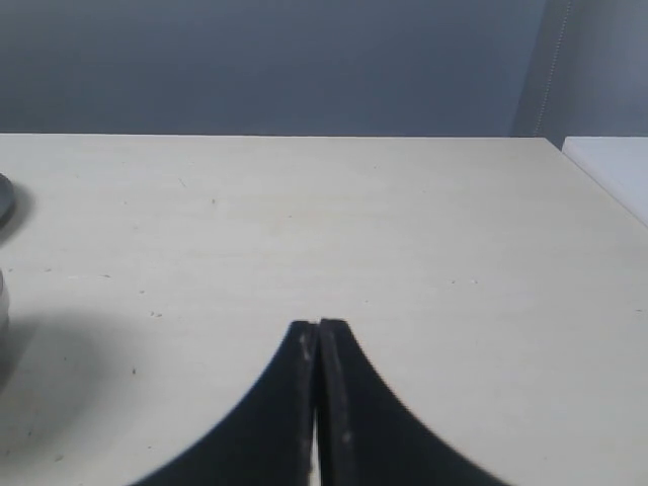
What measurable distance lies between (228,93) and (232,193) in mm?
377

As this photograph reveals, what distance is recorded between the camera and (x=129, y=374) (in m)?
0.332

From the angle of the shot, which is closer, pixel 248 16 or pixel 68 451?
pixel 68 451

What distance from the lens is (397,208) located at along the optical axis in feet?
1.722

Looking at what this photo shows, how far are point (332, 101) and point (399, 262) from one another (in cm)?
50.9

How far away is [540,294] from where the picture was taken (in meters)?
0.414

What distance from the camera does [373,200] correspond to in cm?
53.6

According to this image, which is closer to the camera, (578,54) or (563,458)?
(563,458)

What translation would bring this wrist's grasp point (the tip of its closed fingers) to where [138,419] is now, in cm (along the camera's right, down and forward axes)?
(-11.1, 8.7, 18.3)

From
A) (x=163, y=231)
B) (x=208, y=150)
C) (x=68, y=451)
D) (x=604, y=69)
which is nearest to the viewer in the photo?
(x=68, y=451)

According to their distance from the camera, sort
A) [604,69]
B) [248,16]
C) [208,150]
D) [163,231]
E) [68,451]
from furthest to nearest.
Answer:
[604,69] > [248,16] > [208,150] > [163,231] > [68,451]

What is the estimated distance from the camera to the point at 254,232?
1.568ft

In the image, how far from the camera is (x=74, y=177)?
55.9cm

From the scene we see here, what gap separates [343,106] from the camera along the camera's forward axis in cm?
89.1

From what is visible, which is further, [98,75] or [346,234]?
[98,75]

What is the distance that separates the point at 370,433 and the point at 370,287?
0.346 metres

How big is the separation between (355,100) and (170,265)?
0.556m

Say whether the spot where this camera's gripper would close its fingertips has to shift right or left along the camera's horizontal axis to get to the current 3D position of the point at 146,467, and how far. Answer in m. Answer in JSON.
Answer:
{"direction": "left", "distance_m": 0.097}

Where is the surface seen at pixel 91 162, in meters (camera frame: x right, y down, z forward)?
(-0.272, -0.070, 0.592)

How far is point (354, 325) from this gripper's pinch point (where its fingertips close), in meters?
0.262

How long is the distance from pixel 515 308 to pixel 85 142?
54.3 centimetres

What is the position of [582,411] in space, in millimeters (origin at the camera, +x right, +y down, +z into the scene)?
(164, 120, 319)

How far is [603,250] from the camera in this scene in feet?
1.543

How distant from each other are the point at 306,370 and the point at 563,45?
3.128 feet

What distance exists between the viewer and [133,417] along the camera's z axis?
30.5 cm

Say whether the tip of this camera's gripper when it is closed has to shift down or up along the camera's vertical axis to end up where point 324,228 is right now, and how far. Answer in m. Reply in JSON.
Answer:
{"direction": "up", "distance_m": 0.026}

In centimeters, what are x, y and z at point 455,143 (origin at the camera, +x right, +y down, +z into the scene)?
(17.9, -10.7, 67.4)
